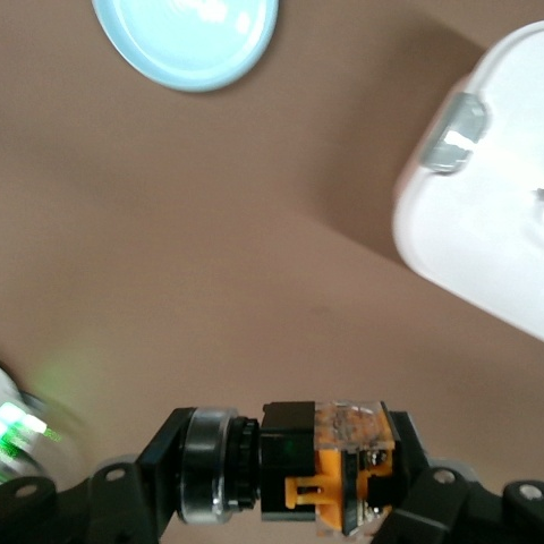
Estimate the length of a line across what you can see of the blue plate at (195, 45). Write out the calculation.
Physical size ≈ 15.9 cm
Edges: (115, 45), (266, 45)
Size in the image = 266 - 115 = 151 px
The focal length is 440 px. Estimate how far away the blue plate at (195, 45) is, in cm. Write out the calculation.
Depth = focal length · physical size / size in the image = 440 · 15.9 / 151 = 46.3 cm
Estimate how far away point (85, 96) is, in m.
0.48
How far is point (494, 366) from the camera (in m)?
0.62
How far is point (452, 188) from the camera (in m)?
0.38
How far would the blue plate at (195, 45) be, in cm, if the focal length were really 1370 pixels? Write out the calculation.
Depth = focal length · physical size / size in the image = 1370 · 15.9 / 151 = 144.3 cm
